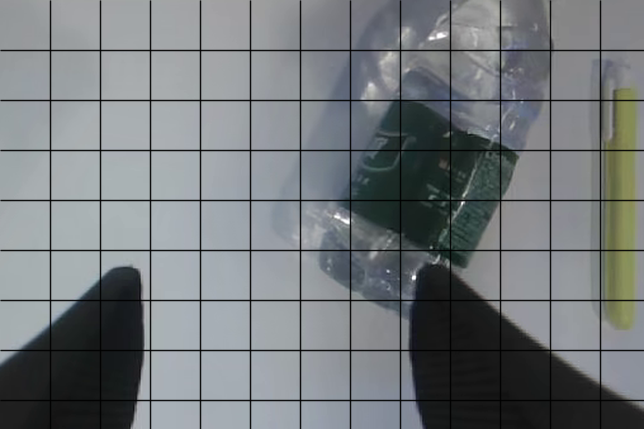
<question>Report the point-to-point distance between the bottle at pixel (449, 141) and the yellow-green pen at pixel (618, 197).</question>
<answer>116 mm</answer>
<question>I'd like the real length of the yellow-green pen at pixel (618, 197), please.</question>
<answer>133 mm</answer>
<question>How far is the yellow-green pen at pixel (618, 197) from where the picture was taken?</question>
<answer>307 mm</answer>
